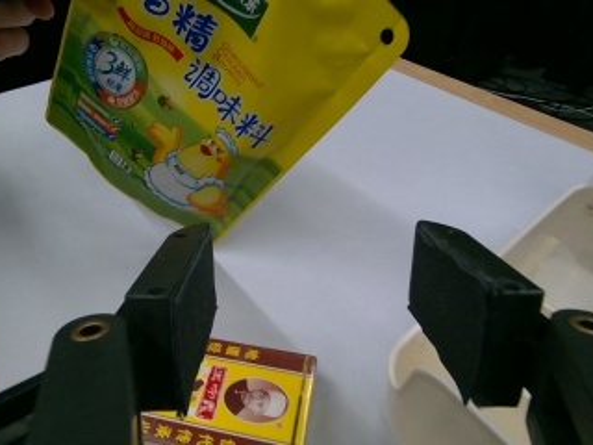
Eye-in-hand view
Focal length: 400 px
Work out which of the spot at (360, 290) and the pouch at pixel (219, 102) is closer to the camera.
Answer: The pouch at pixel (219, 102)
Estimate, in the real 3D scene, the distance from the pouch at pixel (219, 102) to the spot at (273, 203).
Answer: Roughly 136 mm
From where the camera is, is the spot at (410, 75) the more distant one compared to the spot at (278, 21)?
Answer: Yes
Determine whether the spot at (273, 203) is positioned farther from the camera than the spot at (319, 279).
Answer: Yes
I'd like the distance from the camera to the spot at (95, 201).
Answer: Roughly 342 mm
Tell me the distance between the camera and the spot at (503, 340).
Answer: Roughly 72 mm
